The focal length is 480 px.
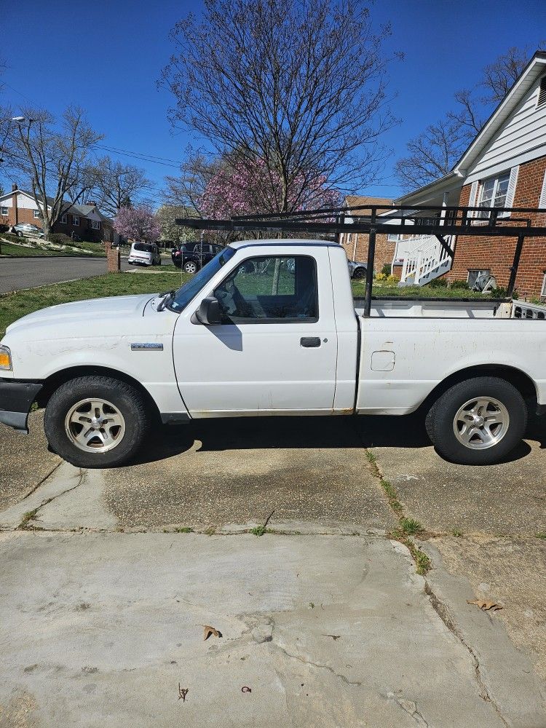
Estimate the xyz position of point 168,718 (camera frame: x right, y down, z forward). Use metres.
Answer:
(-0.40, 1.36, 1.84)

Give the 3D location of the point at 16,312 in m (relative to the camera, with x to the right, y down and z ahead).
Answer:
(-5.20, -1.04, 9.73)

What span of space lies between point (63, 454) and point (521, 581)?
324 cm

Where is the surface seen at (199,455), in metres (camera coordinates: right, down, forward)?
(-0.63, 0.78, 4.11)

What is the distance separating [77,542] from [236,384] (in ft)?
5.00

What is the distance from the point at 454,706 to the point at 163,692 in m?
1.17

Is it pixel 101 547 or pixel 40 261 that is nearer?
pixel 101 547

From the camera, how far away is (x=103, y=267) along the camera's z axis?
2798 cm

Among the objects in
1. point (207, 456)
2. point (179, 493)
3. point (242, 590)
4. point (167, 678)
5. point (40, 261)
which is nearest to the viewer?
point (167, 678)

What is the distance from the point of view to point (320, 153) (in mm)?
10820

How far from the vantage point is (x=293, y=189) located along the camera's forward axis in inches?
457

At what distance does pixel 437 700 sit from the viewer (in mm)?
1932

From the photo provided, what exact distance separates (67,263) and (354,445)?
27867 mm

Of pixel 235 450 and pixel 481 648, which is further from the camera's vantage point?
pixel 235 450

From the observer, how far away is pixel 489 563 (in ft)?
9.12

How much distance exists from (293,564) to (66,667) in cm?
122

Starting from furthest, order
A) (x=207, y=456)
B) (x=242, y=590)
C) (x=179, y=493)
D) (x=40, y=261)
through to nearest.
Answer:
(x=40, y=261)
(x=207, y=456)
(x=179, y=493)
(x=242, y=590)

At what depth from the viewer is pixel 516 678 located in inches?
80.6

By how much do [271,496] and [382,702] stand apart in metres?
1.66

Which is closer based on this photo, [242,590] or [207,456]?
[242,590]

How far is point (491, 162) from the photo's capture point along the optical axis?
46.1ft

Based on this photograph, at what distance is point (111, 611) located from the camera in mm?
2379

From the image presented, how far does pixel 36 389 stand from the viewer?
12.0ft
